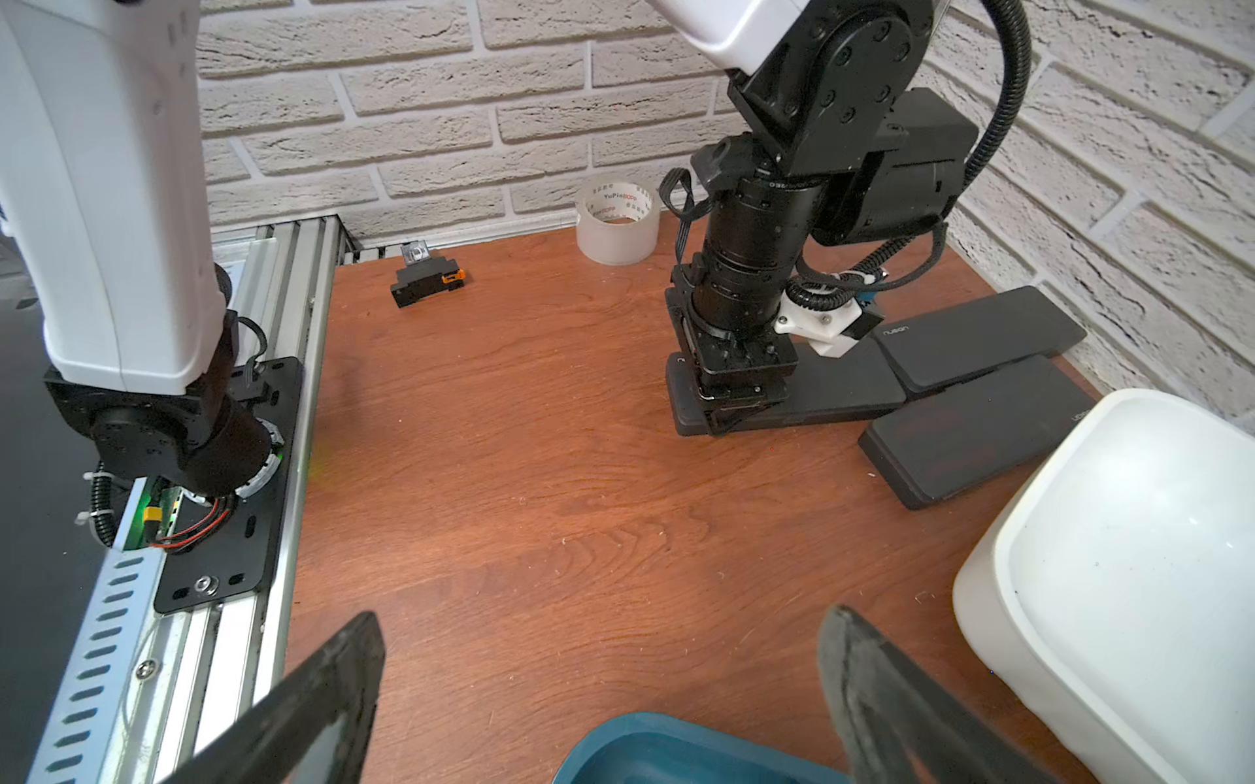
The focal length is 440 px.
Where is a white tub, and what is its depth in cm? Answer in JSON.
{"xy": [1104, 586], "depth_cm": 31.1}
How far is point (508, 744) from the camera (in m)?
0.266
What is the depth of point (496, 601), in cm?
31.0
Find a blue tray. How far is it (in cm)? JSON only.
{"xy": [712, 758], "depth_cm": 21.7}
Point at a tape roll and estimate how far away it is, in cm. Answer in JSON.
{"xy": [616, 243], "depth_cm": 48.3}
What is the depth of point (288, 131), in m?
0.465
